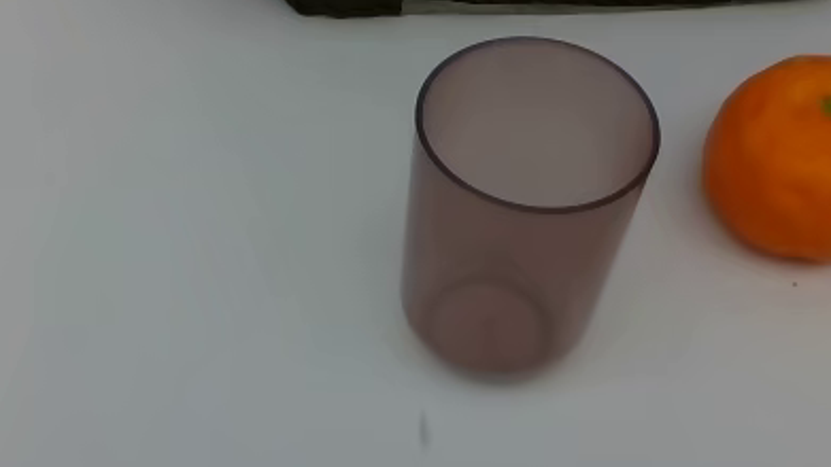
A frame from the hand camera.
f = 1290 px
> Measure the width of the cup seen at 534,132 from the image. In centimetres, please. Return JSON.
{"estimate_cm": 6.3}
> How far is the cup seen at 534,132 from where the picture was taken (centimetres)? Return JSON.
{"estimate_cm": 39.5}
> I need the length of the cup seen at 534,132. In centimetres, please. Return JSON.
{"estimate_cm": 10.9}
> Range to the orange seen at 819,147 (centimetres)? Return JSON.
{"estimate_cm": 43.3}
